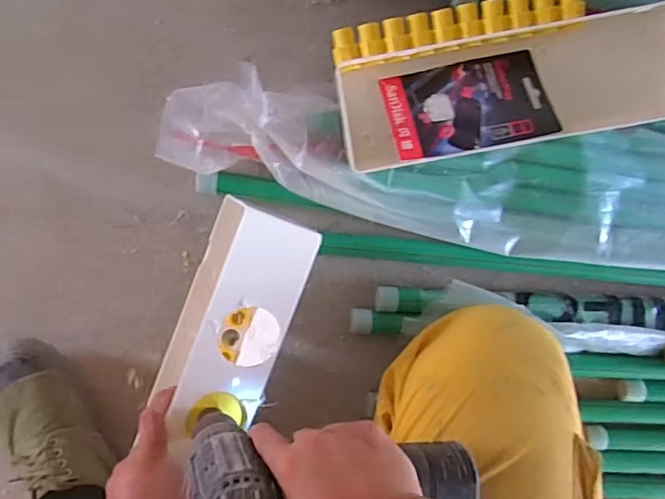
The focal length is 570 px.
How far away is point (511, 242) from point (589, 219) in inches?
3.28

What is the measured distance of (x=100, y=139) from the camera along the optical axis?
582 mm

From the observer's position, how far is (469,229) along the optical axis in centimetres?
58.5

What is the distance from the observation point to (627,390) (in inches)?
25.88

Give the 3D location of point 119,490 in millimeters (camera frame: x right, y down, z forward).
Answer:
(-174, 197, 453)

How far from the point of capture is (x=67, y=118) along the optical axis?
1.894ft

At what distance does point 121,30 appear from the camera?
0.57 metres

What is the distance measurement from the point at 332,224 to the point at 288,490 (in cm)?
31.4

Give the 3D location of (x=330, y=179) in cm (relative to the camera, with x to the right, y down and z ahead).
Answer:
(-0.2, -7.1, 57.4)

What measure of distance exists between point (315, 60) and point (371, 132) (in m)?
0.10

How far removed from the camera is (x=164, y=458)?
1.514 feet

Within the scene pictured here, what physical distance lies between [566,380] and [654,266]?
7.82 inches

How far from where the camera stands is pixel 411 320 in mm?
609

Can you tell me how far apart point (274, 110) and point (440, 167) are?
19.1cm

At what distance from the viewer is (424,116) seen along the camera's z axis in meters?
0.54

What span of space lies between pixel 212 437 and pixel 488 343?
0.836 ft

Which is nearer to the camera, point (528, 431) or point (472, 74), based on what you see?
point (528, 431)

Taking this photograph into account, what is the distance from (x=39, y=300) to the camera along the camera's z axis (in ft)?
1.95

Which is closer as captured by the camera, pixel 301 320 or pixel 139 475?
pixel 139 475

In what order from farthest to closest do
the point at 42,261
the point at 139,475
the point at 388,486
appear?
the point at 42,261
the point at 139,475
the point at 388,486

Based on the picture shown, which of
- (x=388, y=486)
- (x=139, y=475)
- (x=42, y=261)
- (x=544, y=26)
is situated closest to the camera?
(x=388, y=486)

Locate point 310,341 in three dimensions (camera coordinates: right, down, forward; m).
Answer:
(-0.025, 0.102, 0.630)

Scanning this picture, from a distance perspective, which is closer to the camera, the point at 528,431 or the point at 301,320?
the point at 528,431
